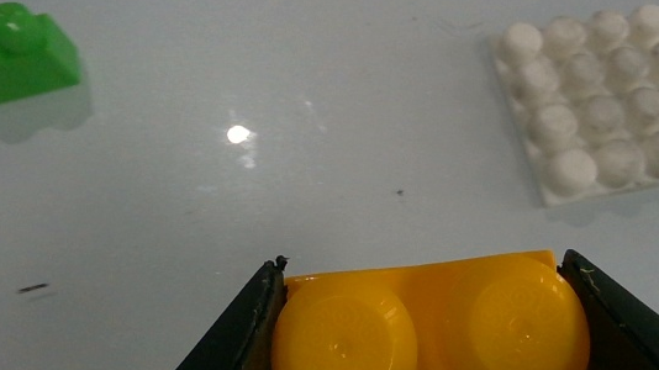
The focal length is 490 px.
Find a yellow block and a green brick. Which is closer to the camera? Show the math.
Yellow block: pixel (484, 334), depth ≈ 8.3 cm
Green brick: pixel (21, 57), depth ≈ 29.3 cm
Compare the depths: 8.3 < 29.3
Closer: yellow block
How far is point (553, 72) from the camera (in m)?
0.319
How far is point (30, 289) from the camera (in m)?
0.276
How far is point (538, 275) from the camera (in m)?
0.087
